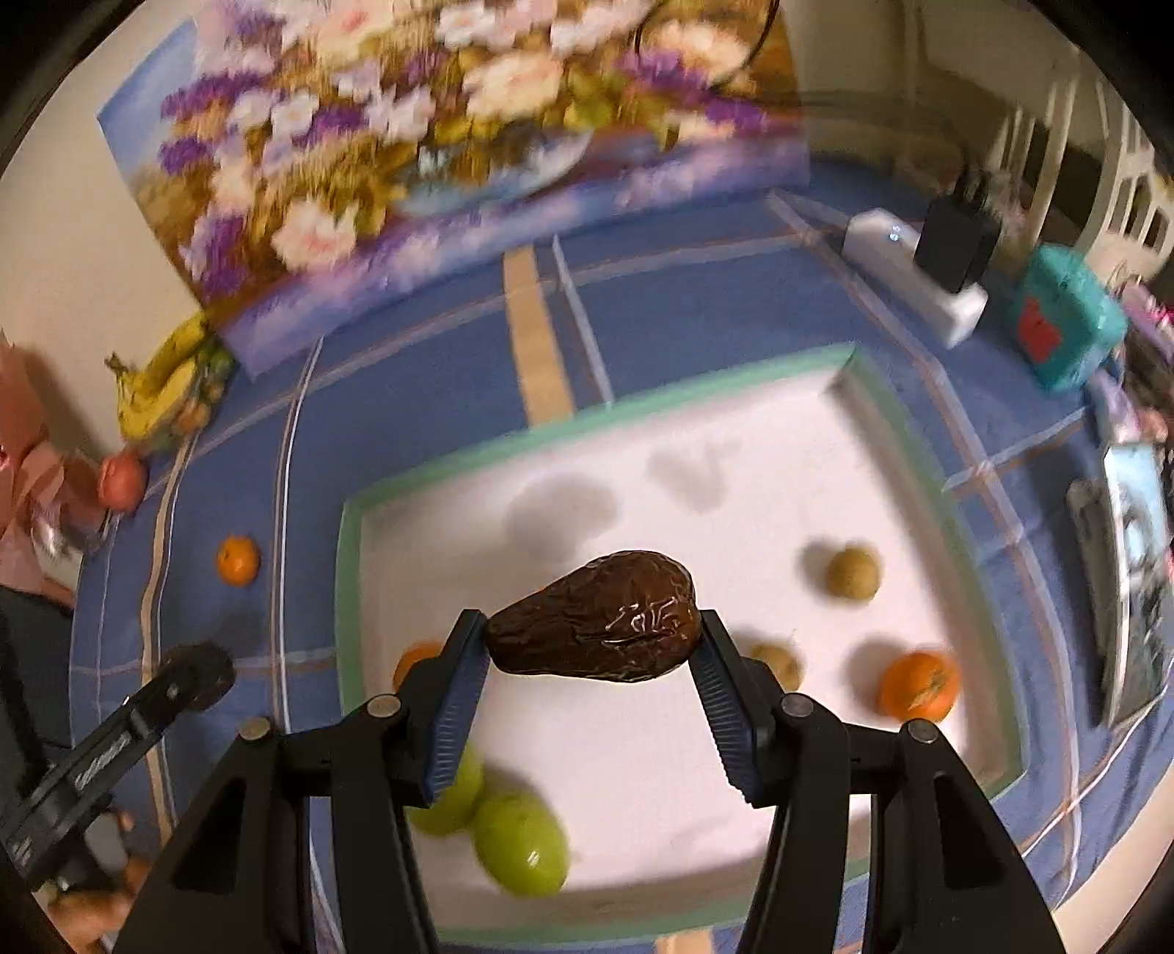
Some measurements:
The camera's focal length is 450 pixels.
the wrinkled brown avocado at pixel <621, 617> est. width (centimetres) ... 2.7
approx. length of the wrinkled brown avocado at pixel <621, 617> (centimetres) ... 5.0
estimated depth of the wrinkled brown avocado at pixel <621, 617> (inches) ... 3.8
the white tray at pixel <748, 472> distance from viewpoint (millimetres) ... 210
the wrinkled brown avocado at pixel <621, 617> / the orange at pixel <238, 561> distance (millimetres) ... 285
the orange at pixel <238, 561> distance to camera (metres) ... 0.240
